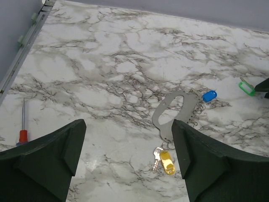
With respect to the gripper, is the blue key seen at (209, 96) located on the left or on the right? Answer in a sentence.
The blue key seen at (209, 96) lies to the gripper's right.
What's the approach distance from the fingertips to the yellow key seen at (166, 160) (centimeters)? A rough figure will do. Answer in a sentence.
The fingertips would draw even with the yellow key seen at (166, 160) after a forward move of 5 cm.
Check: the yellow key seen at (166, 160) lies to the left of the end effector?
no
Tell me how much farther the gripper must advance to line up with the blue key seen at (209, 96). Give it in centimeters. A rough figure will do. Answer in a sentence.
The along-axis distance from the fingertips to the blue key seen at (209, 96) works out to 21 cm.
